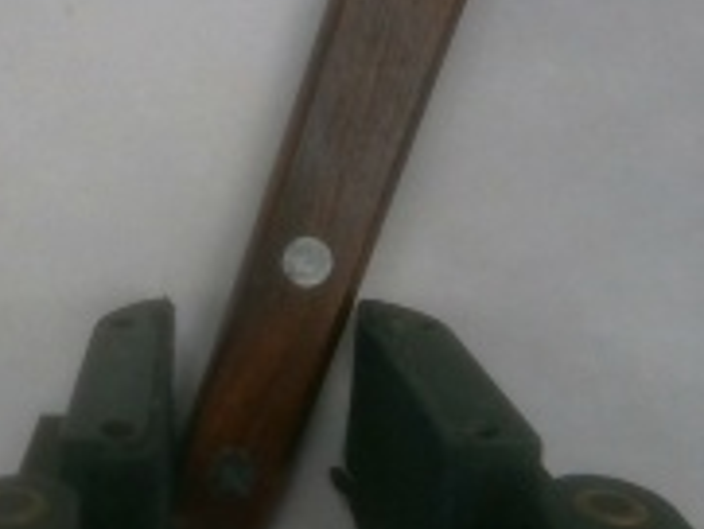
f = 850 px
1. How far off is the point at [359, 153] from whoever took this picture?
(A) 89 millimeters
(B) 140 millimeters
(A)
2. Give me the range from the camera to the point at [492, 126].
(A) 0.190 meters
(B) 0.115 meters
(B)
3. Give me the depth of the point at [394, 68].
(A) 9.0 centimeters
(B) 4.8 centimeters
(A)
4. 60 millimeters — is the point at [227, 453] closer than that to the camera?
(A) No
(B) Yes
(A)
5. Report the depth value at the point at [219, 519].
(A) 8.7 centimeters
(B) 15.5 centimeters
(A)
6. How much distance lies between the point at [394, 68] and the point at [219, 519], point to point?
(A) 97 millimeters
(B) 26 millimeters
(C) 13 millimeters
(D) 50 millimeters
(D)
